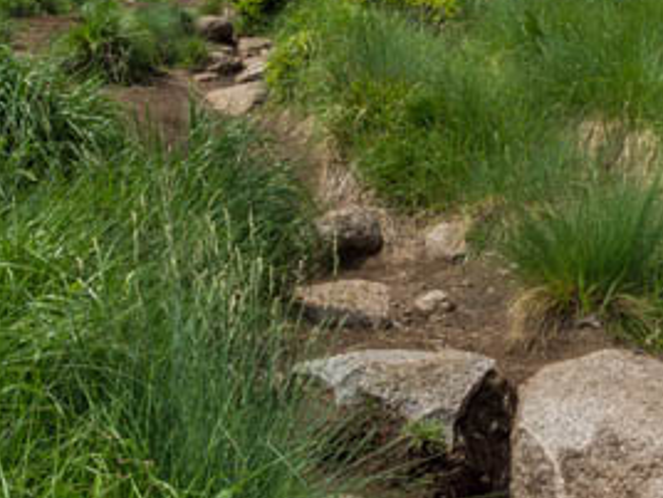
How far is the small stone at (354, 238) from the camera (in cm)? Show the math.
Edges: (316, 238), (384, 238)
Actual span ≈ 35.4 cm
Span in the image = 384 − 316 = 68 px
Focal length ≈ 1160 px
Distance from the camera = focal length × actual span / span in the image = 1160 × 35.4 / 68 = 603.9 cm
